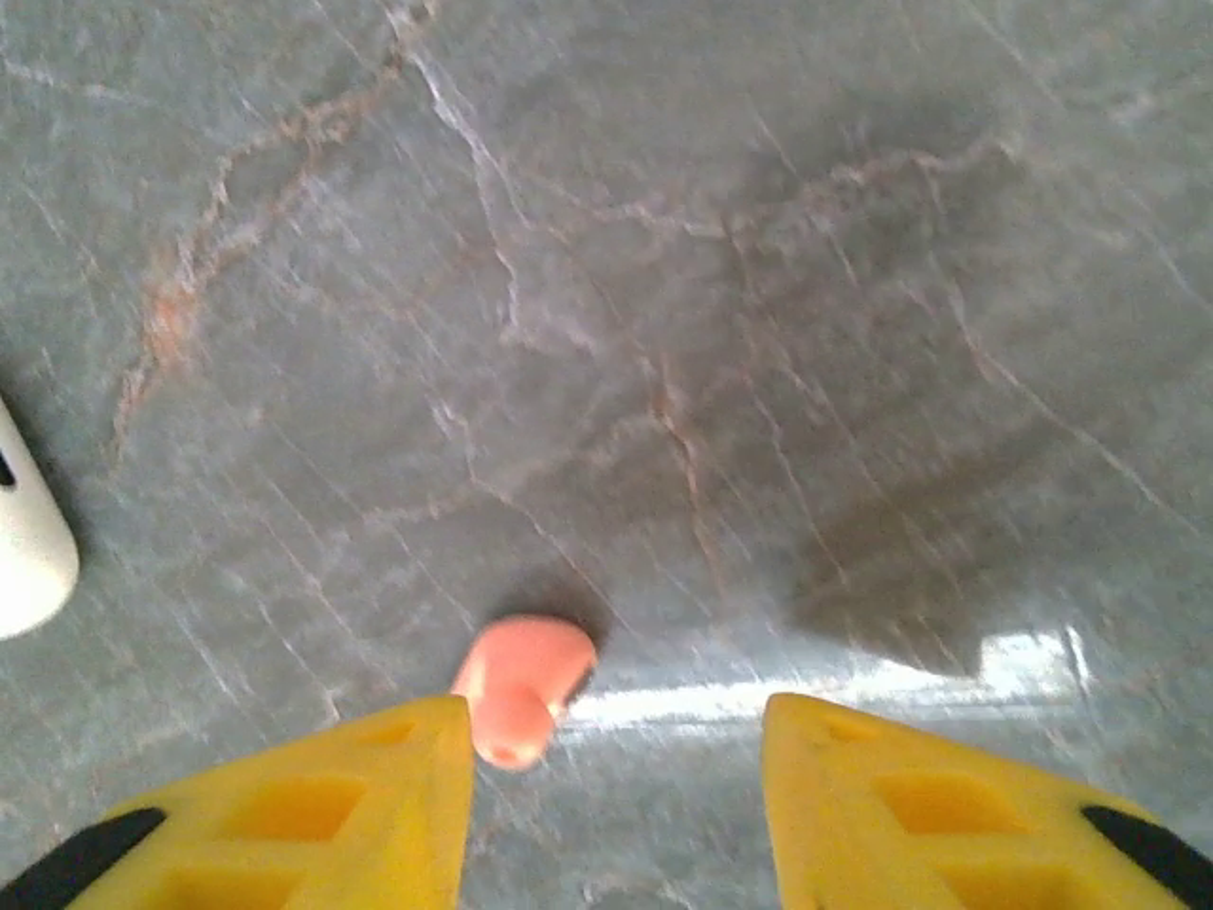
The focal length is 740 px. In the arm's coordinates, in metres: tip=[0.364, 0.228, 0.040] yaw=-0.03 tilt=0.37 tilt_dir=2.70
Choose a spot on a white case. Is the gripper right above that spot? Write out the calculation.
White case: at (40, 560)
Where the gripper would land: (663, 639)
Error right in the picture: about -0.112 m
Error up in the picture: about 0.003 m
Picture right, in the arm's axes = (cos(yaw), sin(yaw)) = (cos(-0.03), sin(-0.03)) = (1.000, -0.030)
Picture up, in the arm's axes = (-sin(yaw), cos(yaw)) = (0.030, 1.000)
Move = error right * picture right + error up * picture up = -0.112 * (1.000, -0.030) + 0.003 * (0.030, 1.000) = (-0.112, 0.006) m
Goal = tip + move = (0.364, 0.228) + (-0.112, 0.006) = (0.252, 0.234) m
Length of the move = sqrt((-0.112)^2 + 0.006^2) = 0.112 m
Lined up (within 0.02 m)? 0.112 >= 0.02, so no
